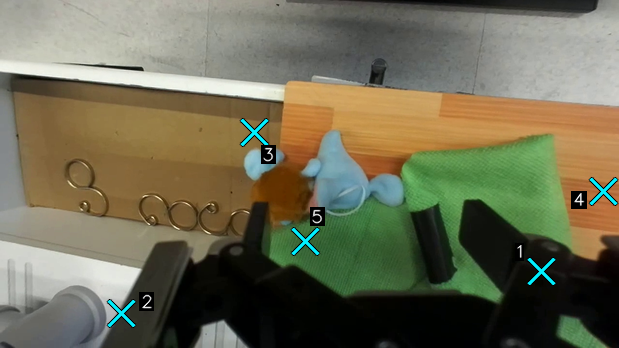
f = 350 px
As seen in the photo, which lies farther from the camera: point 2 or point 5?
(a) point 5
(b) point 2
a
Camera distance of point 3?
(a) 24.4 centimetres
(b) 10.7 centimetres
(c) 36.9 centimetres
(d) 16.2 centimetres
c
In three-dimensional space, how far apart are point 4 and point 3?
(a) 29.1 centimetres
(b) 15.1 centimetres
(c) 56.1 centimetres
a
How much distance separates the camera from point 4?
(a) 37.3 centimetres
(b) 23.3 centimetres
b
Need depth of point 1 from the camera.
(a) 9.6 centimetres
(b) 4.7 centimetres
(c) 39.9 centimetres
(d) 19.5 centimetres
a
